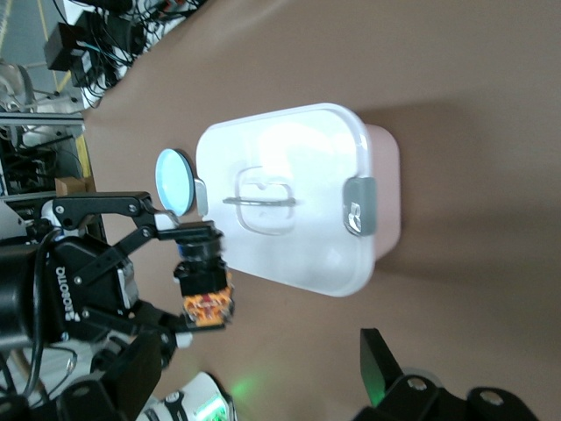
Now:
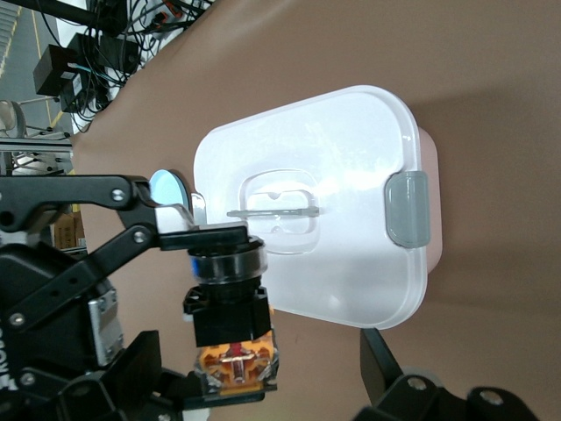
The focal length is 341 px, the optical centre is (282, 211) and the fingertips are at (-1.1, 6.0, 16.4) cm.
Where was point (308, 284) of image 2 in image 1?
[287, 260]
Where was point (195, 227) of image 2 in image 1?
[180, 226]
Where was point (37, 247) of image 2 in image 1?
[84, 237]
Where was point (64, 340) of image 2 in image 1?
[104, 292]
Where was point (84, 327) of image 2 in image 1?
[115, 285]
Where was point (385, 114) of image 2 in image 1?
[344, 130]
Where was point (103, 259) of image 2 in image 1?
[125, 246]
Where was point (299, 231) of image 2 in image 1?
[280, 217]
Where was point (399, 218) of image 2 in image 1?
[352, 213]
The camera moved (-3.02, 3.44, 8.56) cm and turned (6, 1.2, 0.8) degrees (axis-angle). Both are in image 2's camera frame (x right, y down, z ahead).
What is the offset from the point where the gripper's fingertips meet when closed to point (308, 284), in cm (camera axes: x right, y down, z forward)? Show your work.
Match in image 1: (287, 260)
Lens distortion: small
With the camera's turn undone = (287, 260) rotated by (-6, -1.2, -0.8) degrees = (281, 297)
Shift in x = 281 - 308 = -27 px
Pixels from centre = 281 - 282 = -1 px
Depth = (focal length * move right - pixels from centre * move ahead) / shift = (341 * (-3.02) - (-1) * 8.56) / (-27) = (-1029.82 - (-8.56)) / (-27) = -1021.26 / (-27) = 37.8 cm
Right of the camera = (x - centre x) * depth / focal length = (308 - 282) * 37.8 / 341 = 2.9 cm
Down from the camera = (y - centre y) * depth / focal length = (284 - 211) * 37.8 / 341 = 8.1 cm
From the fingertips = (right, down, depth) - fingertips = (2.9, 8.1, 37.8) - (-1.1, 6.0, 16.4) = (4.0, 2.1, 21.4) cm
If I closed now, would that point be between the fingertips? no
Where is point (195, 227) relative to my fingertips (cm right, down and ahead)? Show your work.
Match in image 1: (180, 226)
Lens distortion: small
With the camera's turn undone = (180, 226) rotated by (-6, -1.2, -0.8) degrees = (172, 264)
Shift in y = 264 - 227 = 37 px
Pixels from centre = 264 - 211 = 53 px
Depth = (focal length * move down - pixels from centre * move ahead) / shift = (341 * 3.44 - 53 * 8.56) / 37 = (1173.04 - 453.68) / 37 = 719.36 / 37 = 19.4 cm
Right of the camera = (x - centre x) * depth / focal length = (195 - 282) * 19.4 / 341 = -4.9 cm
Down from the camera = (y - centre y) * depth / focal length = (227 - 211) * 19.4 / 341 = 0.9 cm
From the fingertips = (right, down, depth) - fingertips = (-4.9, 0.9, 19.4) - (-1.1, 6.0, 16.4) = (-3.8, -5.1, 3.0) cm
If I closed now, would that point be between the fingertips? no
